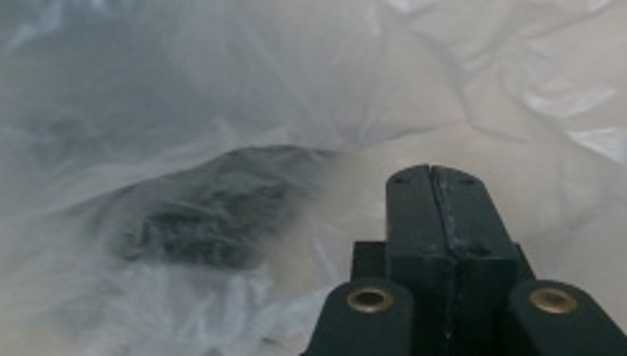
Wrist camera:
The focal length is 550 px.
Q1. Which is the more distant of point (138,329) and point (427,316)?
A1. point (138,329)

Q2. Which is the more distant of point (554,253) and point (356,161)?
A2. point (356,161)

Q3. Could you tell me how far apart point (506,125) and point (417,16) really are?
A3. ~44 mm

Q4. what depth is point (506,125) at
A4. ~142 mm

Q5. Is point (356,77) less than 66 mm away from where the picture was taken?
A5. no

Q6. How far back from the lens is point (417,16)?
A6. ~161 mm

